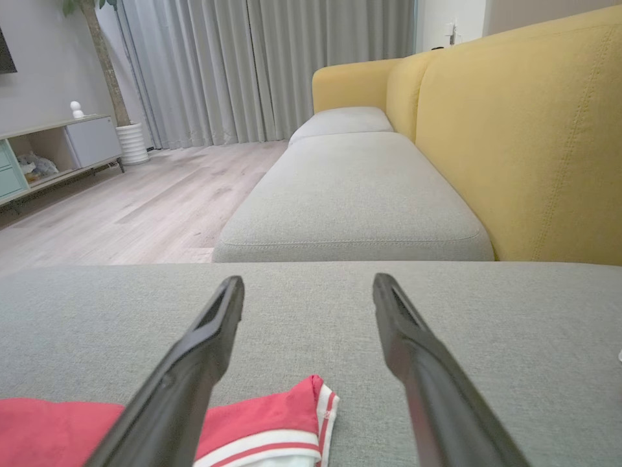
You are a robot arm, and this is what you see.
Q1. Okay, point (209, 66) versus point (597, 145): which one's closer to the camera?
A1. Of point (597, 145) and point (209, 66), the one nearer the lens is point (597, 145).

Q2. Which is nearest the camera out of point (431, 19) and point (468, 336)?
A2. Between point (468, 336) and point (431, 19), the nearer to the camera turns out to be point (468, 336).

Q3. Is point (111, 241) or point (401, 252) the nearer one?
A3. The nearer to the camera, of point (111, 241) and point (401, 252), is point (401, 252).

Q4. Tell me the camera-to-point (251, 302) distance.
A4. Measured from the camera, point (251, 302) is 36.9 cm away.

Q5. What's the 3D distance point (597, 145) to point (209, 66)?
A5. Measured point to point, point (597, 145) and point (209, 66) are 371.3 cm apart.

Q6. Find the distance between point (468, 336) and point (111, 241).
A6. The 3D distance between point (468, 336) and point (111, 241) comes to 165.6 cm.

